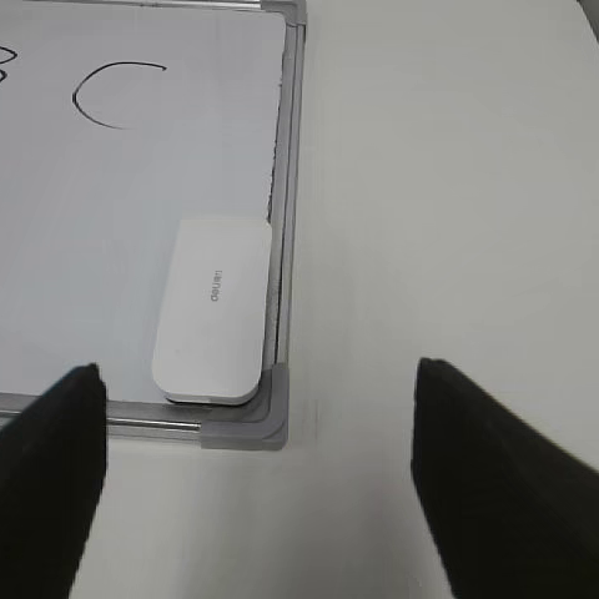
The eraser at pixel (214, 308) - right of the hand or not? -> No
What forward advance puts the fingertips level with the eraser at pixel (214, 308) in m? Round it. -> 0.24 m
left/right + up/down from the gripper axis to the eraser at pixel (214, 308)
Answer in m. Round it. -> Left by 0.02 m and down by 0.10 m
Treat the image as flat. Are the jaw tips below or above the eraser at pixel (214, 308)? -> Below
